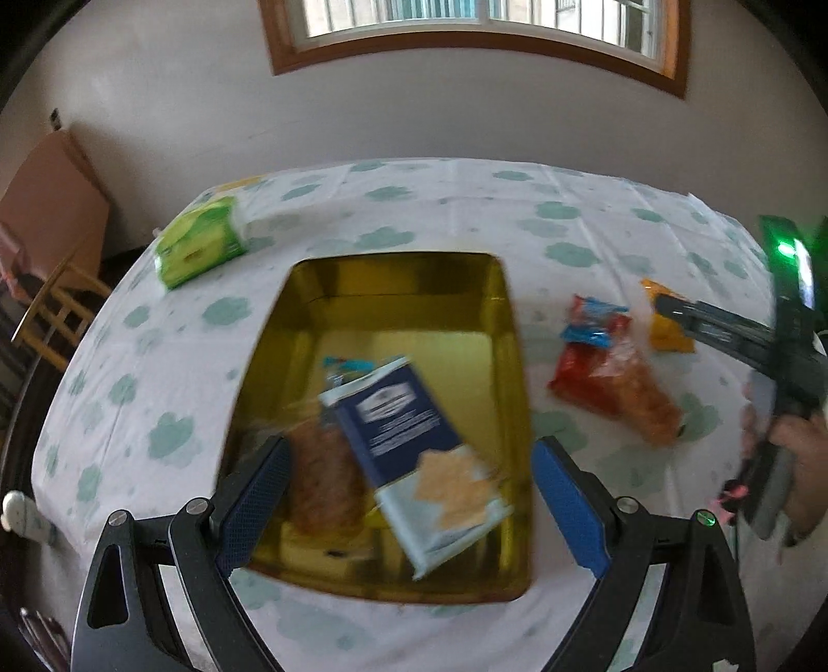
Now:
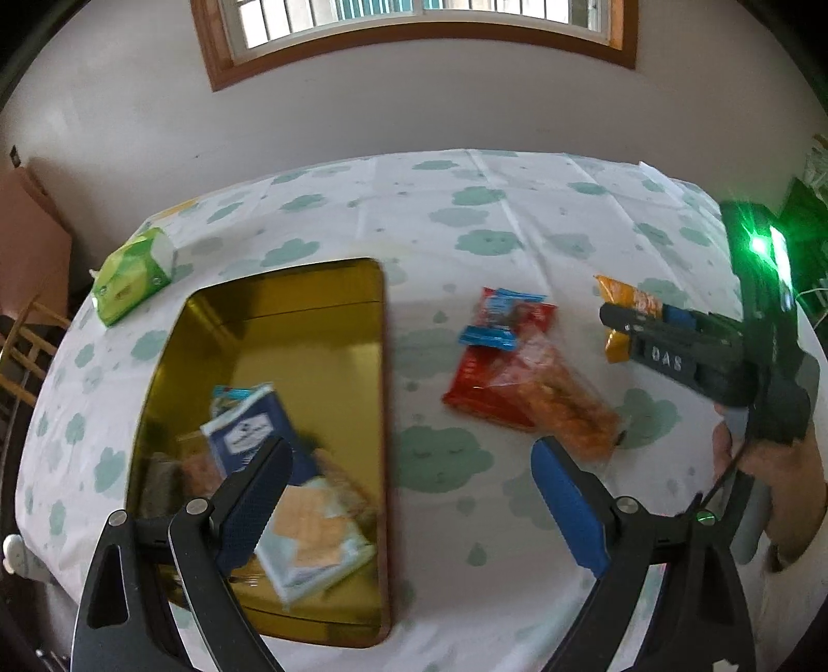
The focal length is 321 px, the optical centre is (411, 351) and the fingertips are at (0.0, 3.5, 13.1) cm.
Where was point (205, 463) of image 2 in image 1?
[320, 432]
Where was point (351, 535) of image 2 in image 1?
[495, 496]
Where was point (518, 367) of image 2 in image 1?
[612, 363]
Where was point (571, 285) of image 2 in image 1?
[640, 300]
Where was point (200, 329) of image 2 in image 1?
[299, 299]
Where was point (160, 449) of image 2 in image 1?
[261, 416]
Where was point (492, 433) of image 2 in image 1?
[585, 418]
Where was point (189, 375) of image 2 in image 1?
[287, 343]
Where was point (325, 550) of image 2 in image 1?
[471, 511]
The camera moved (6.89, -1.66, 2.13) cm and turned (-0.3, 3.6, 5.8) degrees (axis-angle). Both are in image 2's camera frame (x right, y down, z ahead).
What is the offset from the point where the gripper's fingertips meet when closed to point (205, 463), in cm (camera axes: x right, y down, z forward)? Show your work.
Match in image 1: (320, 432)
Lens distortion: too large to triangulate
Depth by eye ~ 16.3 cm
Right of the camera ~ -13.1 cm
Down from the camera ~ 7.2 cm
From the fingertips = (right, down, depth) - fingertips = (-13.1, 7.2, 16.3) - (0.0, 3.5, 13.1) = (-13.1, 3.7, 3.2) cm
Between the fingers? no
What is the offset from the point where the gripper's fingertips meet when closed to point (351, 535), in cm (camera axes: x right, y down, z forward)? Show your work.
Match in image 1: (495, 496)
Lens distortion: too large to triangulate
Depth by eye ~ 13.0 cm
Right of the camera ~ -2.8 cm
Down from the camera ~ 8.6 cm
From the fingertips = (right, down, depth) - fingertips = (-2.8, 8.6, 13.0) - (0.0, 3.5, 13.1) = (-2.8, 5.1, -0.1) cm
Between the fingers? no
